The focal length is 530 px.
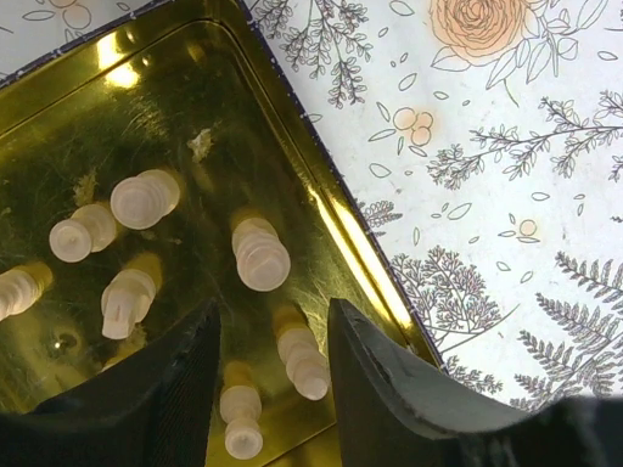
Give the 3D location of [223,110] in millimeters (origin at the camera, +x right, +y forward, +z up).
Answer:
(-33, 197, 46)

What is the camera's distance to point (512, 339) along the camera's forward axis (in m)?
0.24

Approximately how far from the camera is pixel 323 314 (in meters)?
0.22

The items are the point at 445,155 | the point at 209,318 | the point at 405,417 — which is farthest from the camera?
the point at 445,155

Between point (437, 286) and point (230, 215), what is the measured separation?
93 mm

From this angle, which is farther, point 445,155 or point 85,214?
point 445,155

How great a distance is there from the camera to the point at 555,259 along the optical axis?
9.22 inches

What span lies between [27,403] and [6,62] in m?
0.13

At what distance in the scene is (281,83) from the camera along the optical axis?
0.15 metres

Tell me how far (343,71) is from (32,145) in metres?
0.12

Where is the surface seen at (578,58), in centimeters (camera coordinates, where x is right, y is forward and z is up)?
(10.8, 22.2, 7.1)

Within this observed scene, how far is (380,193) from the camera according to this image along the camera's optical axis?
0.22m

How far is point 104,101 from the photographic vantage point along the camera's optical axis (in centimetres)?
18.9

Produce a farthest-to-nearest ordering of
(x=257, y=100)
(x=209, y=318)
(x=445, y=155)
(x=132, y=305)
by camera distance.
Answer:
1. (x=445, y=155)
2. (x=257, y=100)
3. (x=132, y=305)
4. (x=209, y=318)

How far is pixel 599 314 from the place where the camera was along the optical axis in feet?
0.79

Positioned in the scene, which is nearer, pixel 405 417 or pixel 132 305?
pixel 405 417

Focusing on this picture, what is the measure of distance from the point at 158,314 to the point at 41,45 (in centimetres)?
11.0

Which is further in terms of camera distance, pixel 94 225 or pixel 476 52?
pixel 476 52

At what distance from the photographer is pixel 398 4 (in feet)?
0.68

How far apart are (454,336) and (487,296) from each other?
0.073ft

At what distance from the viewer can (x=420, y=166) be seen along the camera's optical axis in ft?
0.71

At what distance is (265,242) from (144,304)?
2.18 inches

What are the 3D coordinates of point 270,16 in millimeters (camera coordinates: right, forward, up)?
(-16, 199, 82)
